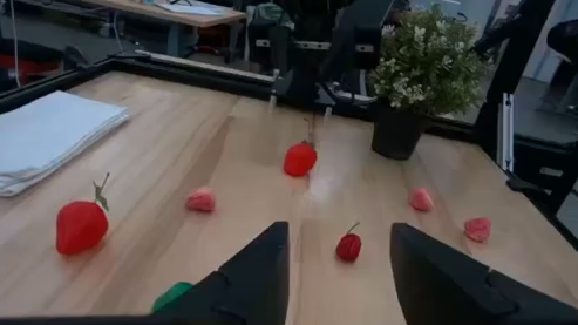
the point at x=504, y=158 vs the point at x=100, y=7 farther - The point at x=100, y=7.
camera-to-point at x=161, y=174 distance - 43.5 cm.
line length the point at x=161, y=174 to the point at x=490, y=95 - 60.3 cm.
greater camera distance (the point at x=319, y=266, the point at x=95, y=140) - The point at x=95, y=140.
